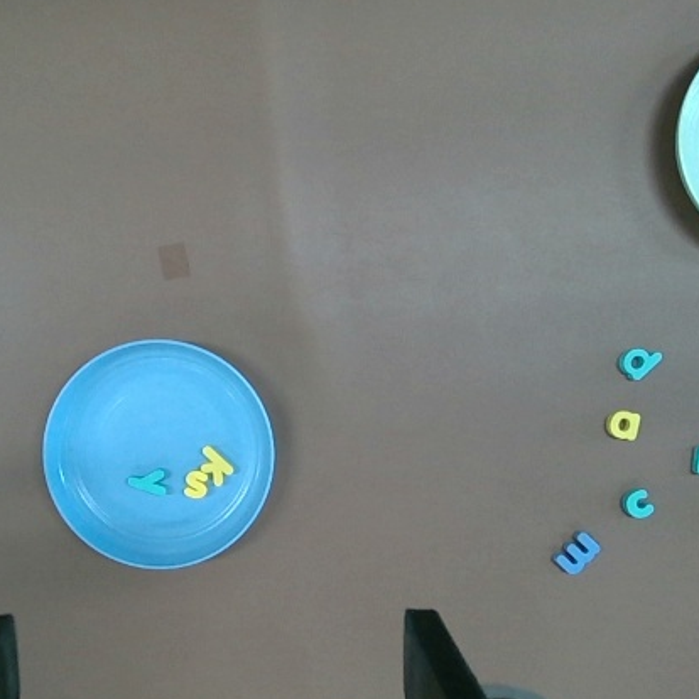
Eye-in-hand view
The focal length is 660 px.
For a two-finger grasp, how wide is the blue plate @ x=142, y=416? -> about 7.7 inches
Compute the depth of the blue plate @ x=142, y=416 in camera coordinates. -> about 22.6 inches
